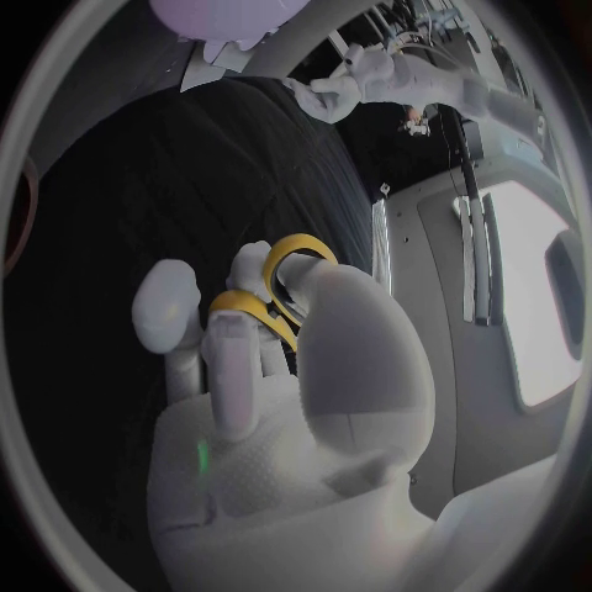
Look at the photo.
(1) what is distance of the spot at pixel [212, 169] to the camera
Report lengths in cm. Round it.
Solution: 54 centimeters.
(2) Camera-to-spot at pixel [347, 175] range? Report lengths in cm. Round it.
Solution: 177 centimeters.
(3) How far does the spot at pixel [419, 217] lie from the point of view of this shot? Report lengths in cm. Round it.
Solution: 169 centimeters.
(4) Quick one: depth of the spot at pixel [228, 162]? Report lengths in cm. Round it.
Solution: 59 centimeters.
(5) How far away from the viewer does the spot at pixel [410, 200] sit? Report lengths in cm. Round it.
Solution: 197 centimeters.
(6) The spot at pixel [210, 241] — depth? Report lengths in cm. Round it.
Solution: 51 centimeters.
